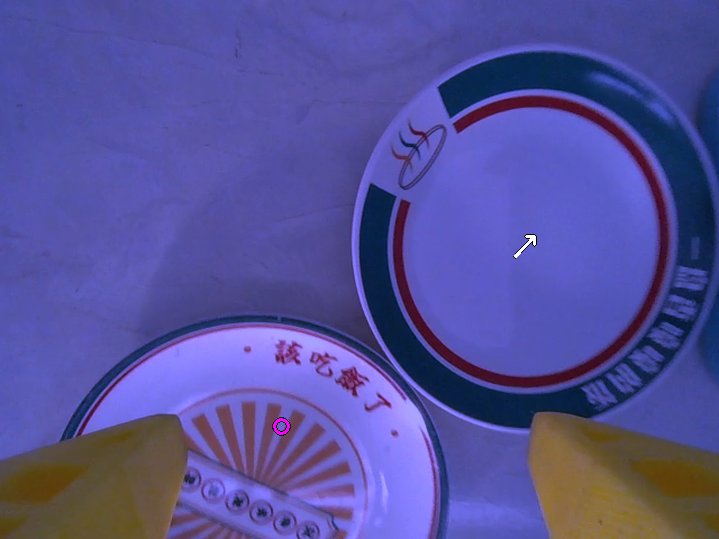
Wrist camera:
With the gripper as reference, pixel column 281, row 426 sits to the left.
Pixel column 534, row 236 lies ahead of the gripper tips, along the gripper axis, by 14.0 centimetres.
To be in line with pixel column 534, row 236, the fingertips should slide 9.1 centimetres to the right.
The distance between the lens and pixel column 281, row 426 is 21.4 centimetres.
